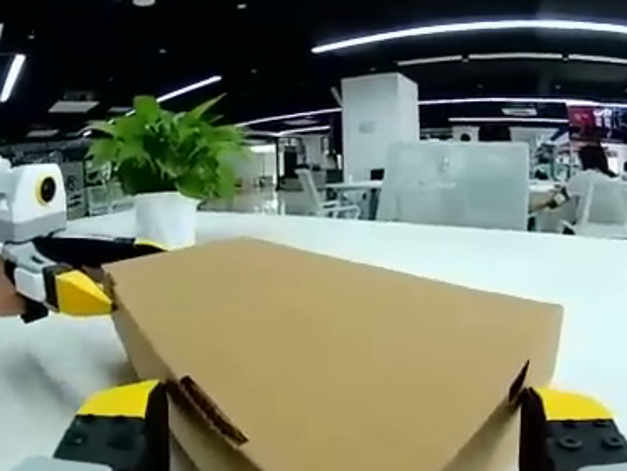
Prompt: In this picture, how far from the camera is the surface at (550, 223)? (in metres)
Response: 2.19

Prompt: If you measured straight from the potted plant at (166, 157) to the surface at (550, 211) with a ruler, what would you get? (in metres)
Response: 2.55

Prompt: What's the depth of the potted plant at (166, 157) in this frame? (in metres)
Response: 0.65

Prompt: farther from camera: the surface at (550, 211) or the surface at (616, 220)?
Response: surface at (550, 211)

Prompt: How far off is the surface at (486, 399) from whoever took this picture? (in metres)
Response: 0.09

